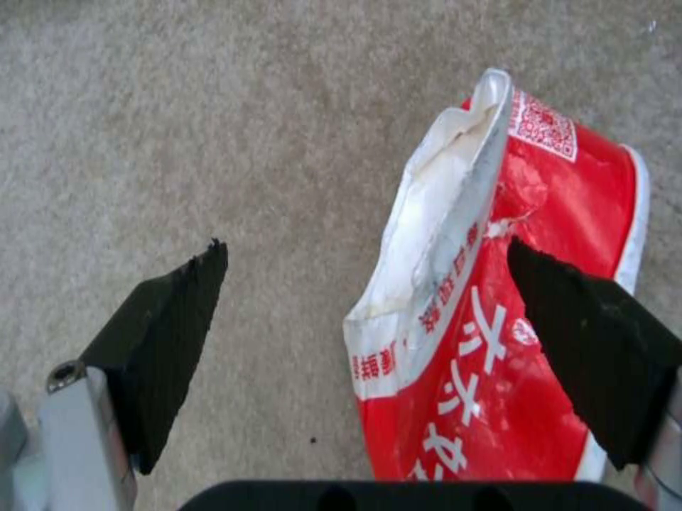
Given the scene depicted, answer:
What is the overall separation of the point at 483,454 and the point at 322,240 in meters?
0.105

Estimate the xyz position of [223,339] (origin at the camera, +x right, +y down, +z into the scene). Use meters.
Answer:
(-0.061, 0.032, 0.176)

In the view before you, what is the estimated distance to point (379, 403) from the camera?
4.84 inches

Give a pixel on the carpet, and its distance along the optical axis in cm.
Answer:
(213, 128), 22.0 cm

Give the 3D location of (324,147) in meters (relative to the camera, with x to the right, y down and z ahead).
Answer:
(-0.010, -0.047, 0.202)

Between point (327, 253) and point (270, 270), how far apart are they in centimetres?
3.1

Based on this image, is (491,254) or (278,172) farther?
(278,172)

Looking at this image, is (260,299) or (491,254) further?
(260,299)

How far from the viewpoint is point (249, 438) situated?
0.159 m

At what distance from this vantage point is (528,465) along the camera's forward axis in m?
0.123

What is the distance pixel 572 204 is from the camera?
0.144 metres

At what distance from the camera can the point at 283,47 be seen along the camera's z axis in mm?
232

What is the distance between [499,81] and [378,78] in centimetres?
10.6

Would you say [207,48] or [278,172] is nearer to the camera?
[278,172]

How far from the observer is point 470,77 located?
0.664 ft

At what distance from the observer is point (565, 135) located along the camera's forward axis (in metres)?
0.152

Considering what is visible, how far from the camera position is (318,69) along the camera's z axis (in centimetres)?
22.1

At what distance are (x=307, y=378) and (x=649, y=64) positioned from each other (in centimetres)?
22.2
